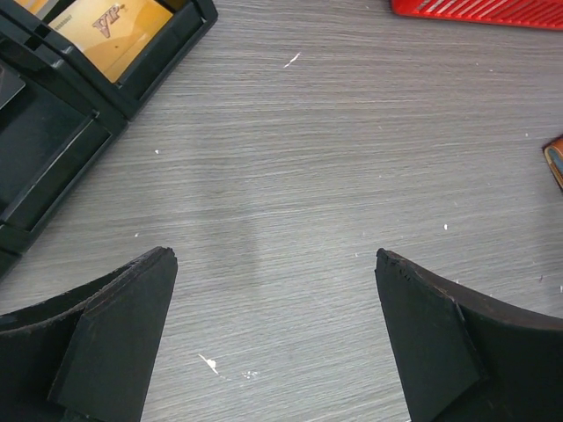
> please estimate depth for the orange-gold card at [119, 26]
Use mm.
289 mm
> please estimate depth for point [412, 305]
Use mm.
109 mm
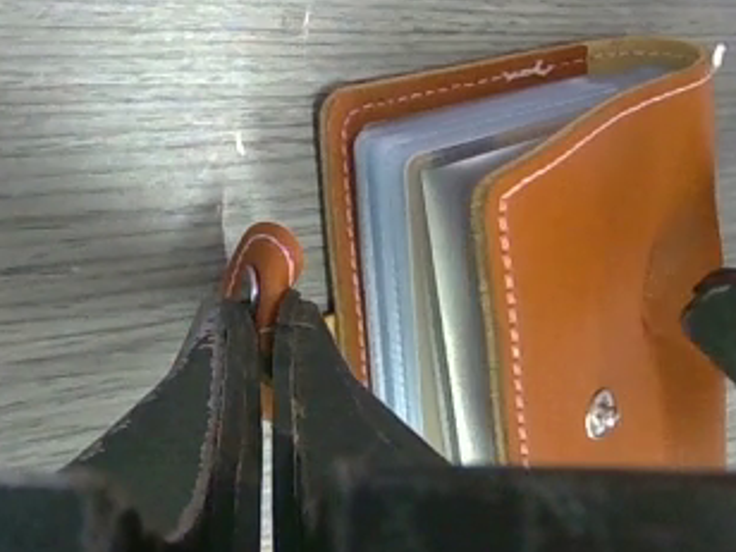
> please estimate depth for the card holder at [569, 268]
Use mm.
149 mm
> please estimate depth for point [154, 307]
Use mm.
151 mm
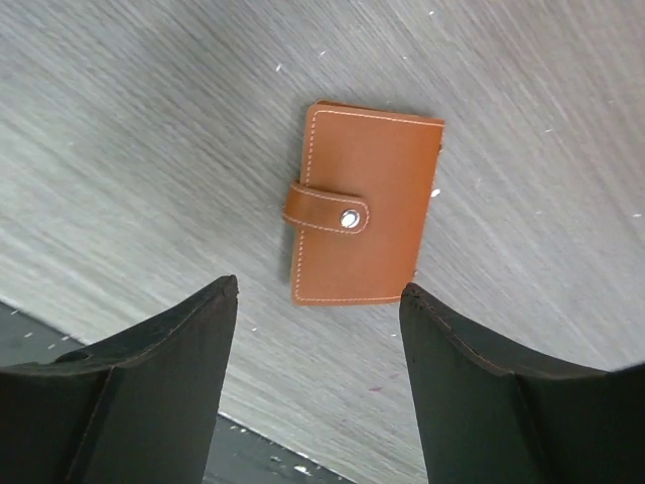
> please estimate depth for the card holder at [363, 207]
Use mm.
199 mm
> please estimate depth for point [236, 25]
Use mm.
179 mm
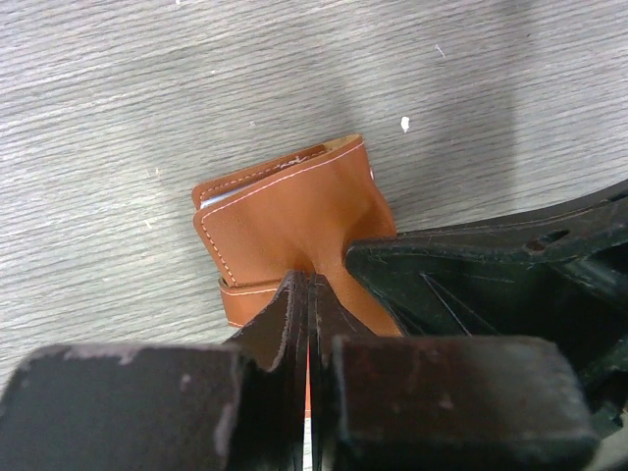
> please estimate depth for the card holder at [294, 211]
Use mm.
141 mm
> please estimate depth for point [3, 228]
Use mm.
157 mm
